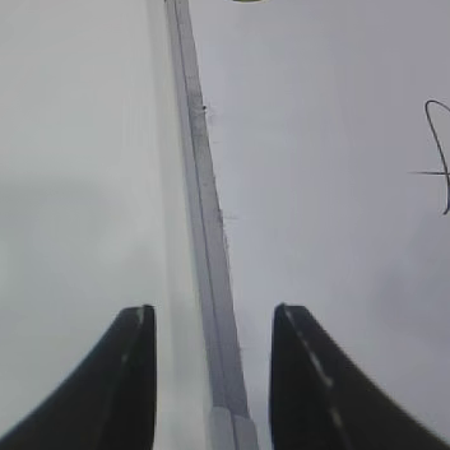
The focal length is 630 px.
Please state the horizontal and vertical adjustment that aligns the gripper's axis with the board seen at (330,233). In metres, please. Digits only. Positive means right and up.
0.070, -0.083
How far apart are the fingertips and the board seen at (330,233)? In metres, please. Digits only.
0.253
